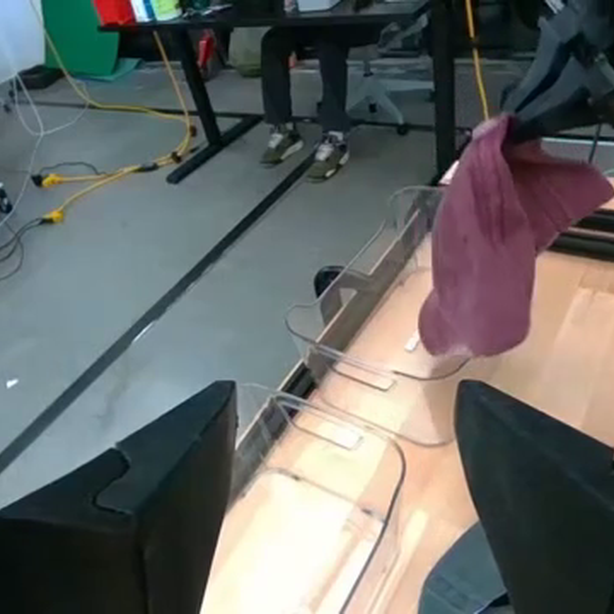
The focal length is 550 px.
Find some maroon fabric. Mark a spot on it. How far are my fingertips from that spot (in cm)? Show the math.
Where the fingertips would meet: pixel (351, 409), depth ≈ 11.0 cm
Maroon fabric: pixel (471, 301), depth ≈ 36.2 cm
Forward = object depth − fingertip depth = 36.2 − 11.0 = 25.2 cm
Right of the fingertips ≈ 10.2 cm
Down from the fingertips ≈ -2.6 cm
Distance = √(forward² + right² + down²) = √(25.2² + 10.2² + (-2.6)²) = 27.3 cm
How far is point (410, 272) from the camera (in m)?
0.684
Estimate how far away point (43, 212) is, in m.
3.148
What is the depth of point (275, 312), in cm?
207.0
